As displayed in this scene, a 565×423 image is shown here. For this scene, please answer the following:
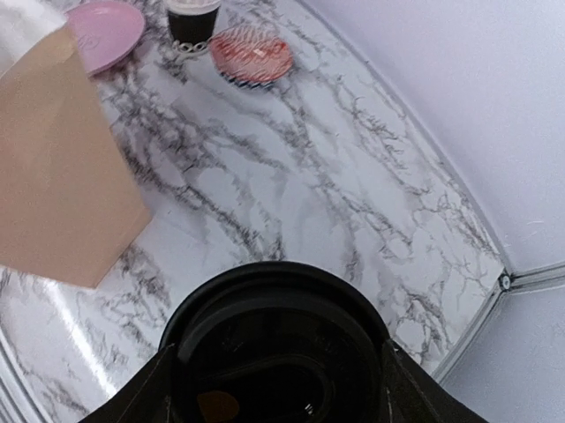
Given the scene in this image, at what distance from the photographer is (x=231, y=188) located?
1.227 feet

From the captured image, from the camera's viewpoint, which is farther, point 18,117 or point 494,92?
point 494,92

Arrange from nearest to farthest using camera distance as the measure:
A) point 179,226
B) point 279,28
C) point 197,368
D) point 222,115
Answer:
point 197,368 < point 179,226 < point 222,115 < point 279,28

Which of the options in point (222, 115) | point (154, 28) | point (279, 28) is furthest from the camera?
point (279, 28)

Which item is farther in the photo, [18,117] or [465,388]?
[465,388]

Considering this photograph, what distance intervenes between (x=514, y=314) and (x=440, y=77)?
1.459ft

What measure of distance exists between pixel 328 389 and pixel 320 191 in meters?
0.33

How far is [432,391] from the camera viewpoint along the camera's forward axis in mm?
60

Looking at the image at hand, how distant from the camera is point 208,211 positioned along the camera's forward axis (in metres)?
0.36

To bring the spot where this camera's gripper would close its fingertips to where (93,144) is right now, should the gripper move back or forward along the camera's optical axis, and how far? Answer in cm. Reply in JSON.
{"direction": "forward", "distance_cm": 5.9}

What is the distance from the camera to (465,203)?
1.549 ft

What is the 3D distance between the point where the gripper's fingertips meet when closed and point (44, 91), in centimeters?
14.3

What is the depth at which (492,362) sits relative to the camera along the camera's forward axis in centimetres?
36.0

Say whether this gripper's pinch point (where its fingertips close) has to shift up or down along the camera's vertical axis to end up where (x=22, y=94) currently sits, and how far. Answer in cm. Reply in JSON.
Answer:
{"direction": "up", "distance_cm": 9.8}

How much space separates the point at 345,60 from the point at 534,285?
566mm

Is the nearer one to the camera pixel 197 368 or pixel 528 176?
pixel 197 368

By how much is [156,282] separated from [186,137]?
0.616ft

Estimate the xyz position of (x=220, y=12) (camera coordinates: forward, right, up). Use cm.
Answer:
(47.9, -10.2, 36.6)

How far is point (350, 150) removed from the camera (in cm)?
43.9

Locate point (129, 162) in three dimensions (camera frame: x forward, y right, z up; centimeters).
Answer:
(35.2, -18.4, 5.9)

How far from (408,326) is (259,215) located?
25.5cm

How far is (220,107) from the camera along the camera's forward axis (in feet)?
1.34

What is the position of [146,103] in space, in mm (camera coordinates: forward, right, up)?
(384, -181, 149)

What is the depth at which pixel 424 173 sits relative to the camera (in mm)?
465

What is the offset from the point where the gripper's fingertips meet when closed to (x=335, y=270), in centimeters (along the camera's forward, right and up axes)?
(27.8, 7.4, -2.5)

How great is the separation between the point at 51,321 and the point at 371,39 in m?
0.68

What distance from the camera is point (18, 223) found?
0.421ft
